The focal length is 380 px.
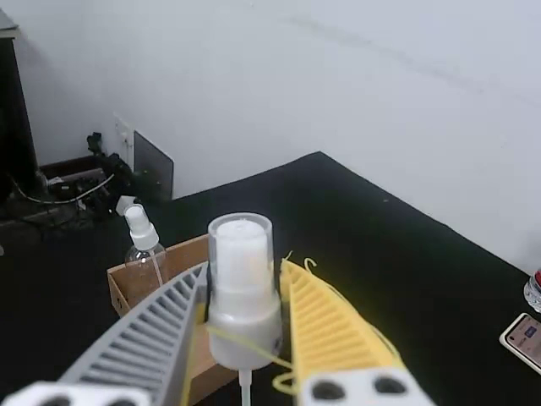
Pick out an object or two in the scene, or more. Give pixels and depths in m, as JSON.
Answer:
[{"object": "plain white wall", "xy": [381, 76], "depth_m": 0.680}, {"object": "dark flat panel", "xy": [153, 165], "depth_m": 1.499}, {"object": "tall black cabinet", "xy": [12, 101], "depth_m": 1.516}, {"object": "small socket plate", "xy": [123, 131], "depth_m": 1.594}]

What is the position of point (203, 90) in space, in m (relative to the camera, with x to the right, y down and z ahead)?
(-0.167, -0.308, 1.091)

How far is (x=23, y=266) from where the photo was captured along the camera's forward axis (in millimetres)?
515

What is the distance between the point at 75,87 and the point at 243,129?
103.1 centimetres

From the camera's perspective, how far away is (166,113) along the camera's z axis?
1287 millimetres

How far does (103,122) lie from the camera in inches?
67.99

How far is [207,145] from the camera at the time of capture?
3.844 ft

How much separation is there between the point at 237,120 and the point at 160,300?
3.115ft

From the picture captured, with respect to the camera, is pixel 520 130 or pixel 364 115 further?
pixel 364 115

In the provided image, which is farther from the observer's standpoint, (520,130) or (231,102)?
(231,102)

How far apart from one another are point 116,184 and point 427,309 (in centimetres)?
147.3

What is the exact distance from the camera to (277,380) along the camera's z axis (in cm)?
40.4

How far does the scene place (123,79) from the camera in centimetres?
144.0

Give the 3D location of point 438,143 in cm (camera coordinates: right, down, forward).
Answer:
(29.4, -9.2, 64.2)

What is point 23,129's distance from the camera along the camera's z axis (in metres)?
1.59

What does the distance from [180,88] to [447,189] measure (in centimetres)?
83.6

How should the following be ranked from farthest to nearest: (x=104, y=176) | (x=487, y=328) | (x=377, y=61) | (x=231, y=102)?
(x=104, y=176)
(x=231, y=102)
(x=377, y=61)
(x=487, y=328)

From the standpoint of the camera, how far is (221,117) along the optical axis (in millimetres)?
1068
